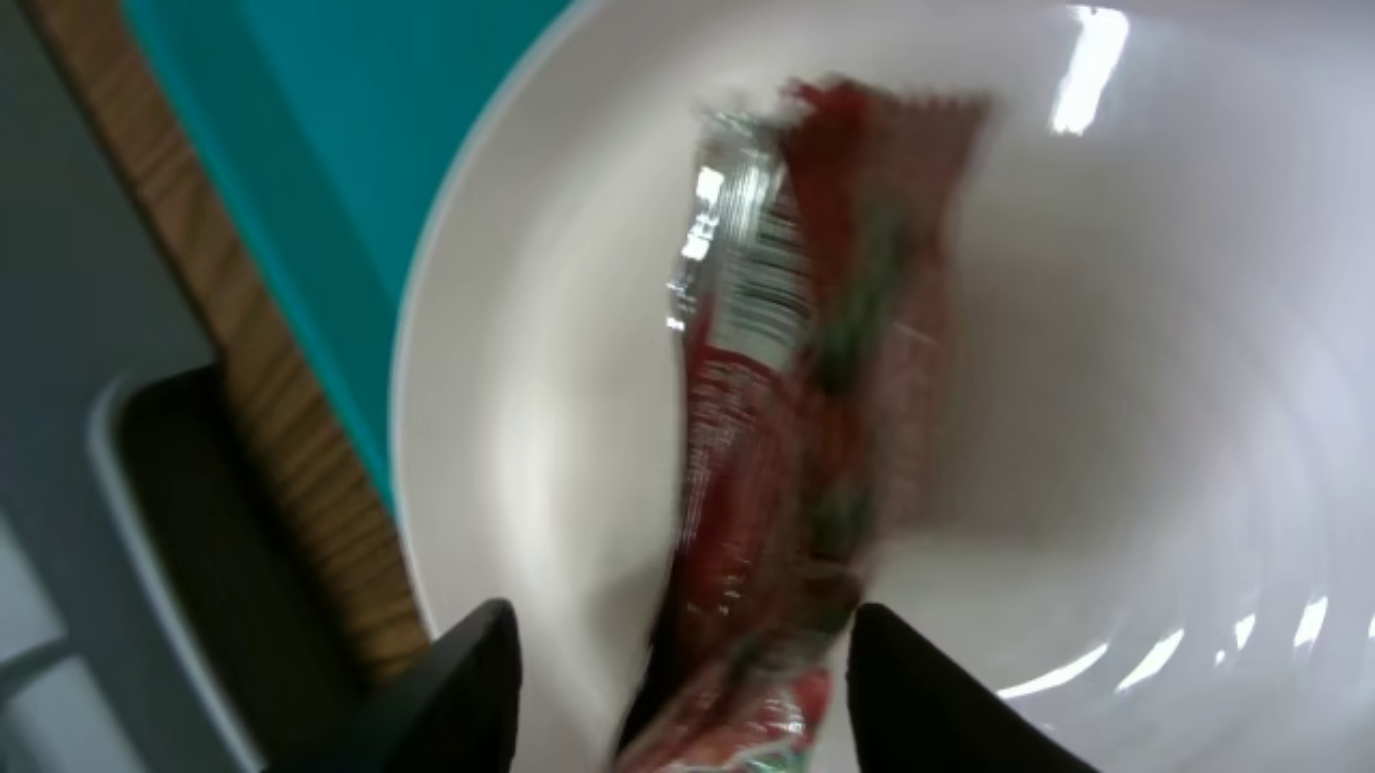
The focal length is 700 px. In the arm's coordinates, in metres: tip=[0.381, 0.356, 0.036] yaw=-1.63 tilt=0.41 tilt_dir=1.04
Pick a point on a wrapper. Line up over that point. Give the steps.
Wrapper: pixel (808, 288)
Spot straight below the gripper: (702, 605)
Error right in the picture ≈ 0.013 m
Error up in the picture ≈ 0.047 m
Picture right, in the arm's axes = (cos(yaw), sin(yaw)) = (cos(-1.63), sin(-1.63)) = (-0.059, -0.998)
Picture up, in the arm's axes = (-sin(yaw), cos(yaw)) = (0.998, -0.059)
Move = error right * picture right + error up * picture up = 0.013 * (-0.059, -0.998) + 0.047 * (0.998, -0.059) = (0.046, -0.016) m
Target = tip + move = (0.381, 0.356) + (0.046, -0.016) = (0.427, 0.340) m
Distance to move = sqrt(0.046^2 + (-0.016)^2) = 0.049 m
Lined up already (within 0.02 m)? 0.049 >= 0.02, so no
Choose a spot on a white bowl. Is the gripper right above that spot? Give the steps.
White bowl: pixel (1129, 567)
Spot straight below the gripper: (702, 605)
Error right in the picture ≈ 0.058 m
Error up in the picture ≈ 0.006 m
Picture right, in the arm's axes = (cos(yaw), sin(yaw)) = (cos(-1.63), sin(-1.63)) = (-0.059, -0.998)
Picture up, in the arm's axes = (-sin(yaw), cos(yaw)) = (0.998, -0.059)
Move = error right * picture right + error up * picture up = 0.058 * (-0.059, -0.998) + 0.006 * (0.998, -0.059) = (0.003, -0.058) m
Target = tip + move = (0.381, 0.356) + (0.003, -0.058) = (0.384, 0.298) m
Distance to move = sqrt(0.003^2 + (-0.058)^2) = 0.058 m
Lined up (within 0.02 m)? 0.058 >= 0.02, so no
